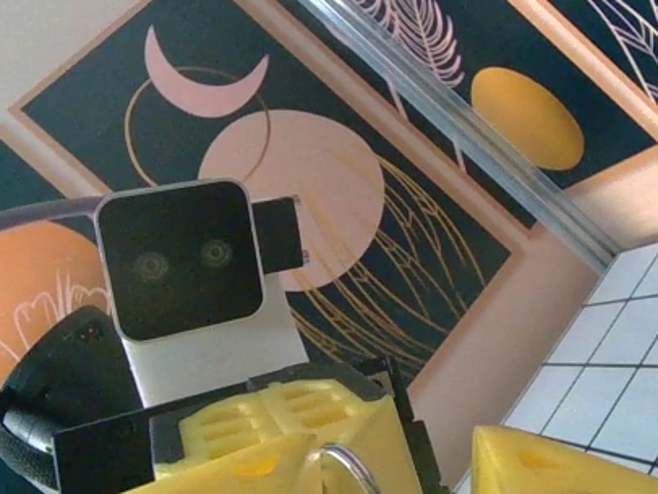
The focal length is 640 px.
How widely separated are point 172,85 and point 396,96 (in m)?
0.310

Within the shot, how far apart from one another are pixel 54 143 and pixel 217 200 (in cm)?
72.4

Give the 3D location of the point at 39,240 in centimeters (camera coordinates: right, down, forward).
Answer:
(-35.1, -0.9, 80.9)

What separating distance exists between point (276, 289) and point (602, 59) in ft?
1.929

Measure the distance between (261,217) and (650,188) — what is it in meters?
0.701

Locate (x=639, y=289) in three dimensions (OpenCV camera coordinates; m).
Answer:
(0.374, 0.051, 0.742)

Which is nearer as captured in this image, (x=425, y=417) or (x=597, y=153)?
(x=597, y=153)

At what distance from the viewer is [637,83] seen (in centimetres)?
64.3

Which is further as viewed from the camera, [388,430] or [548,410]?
[548,410]

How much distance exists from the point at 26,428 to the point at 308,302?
23.86 inches

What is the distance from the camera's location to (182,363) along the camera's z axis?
18.9 centimetres

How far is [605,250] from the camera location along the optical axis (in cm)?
89.8

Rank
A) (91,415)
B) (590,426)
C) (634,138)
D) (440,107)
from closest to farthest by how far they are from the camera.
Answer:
(91,415), (590,426), (634,138), (440,107)

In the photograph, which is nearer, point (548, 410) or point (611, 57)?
point (611, 57)

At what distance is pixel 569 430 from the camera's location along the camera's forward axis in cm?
65.5

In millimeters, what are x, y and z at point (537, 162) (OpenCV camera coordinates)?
(297, -120, 887)

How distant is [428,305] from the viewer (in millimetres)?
873

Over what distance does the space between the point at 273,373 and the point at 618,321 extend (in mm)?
654

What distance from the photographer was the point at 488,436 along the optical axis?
84 millimetres

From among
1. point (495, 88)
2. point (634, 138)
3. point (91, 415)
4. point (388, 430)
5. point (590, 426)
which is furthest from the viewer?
point (495, 88)

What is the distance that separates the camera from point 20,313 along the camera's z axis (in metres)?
0.792

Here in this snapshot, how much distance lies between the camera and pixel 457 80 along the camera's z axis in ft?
2.846

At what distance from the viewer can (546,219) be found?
2.987ft
